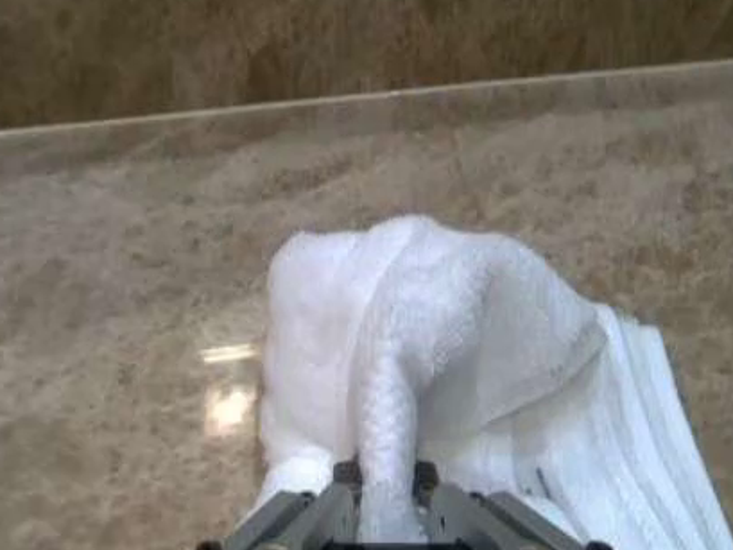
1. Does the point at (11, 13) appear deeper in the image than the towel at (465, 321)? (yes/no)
Yes.
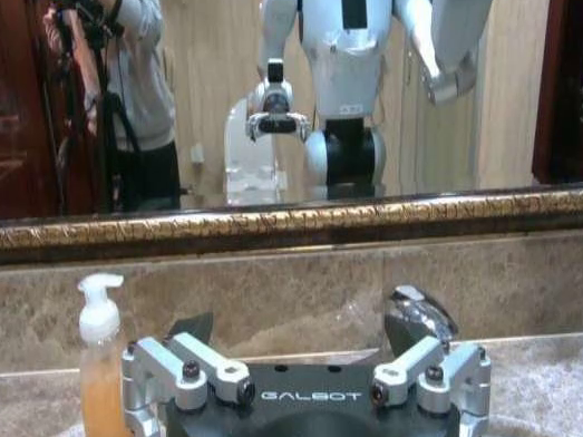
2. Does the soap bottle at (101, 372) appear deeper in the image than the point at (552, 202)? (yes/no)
No.
